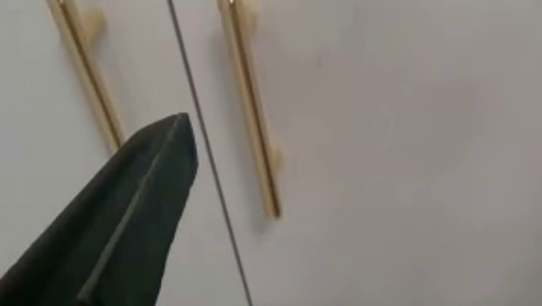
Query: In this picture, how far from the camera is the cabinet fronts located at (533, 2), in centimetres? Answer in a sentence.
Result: The estimated depth of the cabinet fronts located at (533, 2) from the camera is 29.1 centimetres.
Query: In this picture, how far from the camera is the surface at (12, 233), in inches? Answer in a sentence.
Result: The distance from the camera to the surface at (12, 233) is 18.3 inches.
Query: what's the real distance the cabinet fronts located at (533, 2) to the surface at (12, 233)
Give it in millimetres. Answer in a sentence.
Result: Between the cabinet fronts located at (533, 2) and the surface at (12, 233), the distance is 380 millimetres.
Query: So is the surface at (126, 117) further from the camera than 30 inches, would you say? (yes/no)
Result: no
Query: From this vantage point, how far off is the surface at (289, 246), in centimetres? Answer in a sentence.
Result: The z-distance from the camera to the surface at (289, 246) is 44.1 centimetres.
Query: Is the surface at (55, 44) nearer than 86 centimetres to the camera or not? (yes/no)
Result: yes
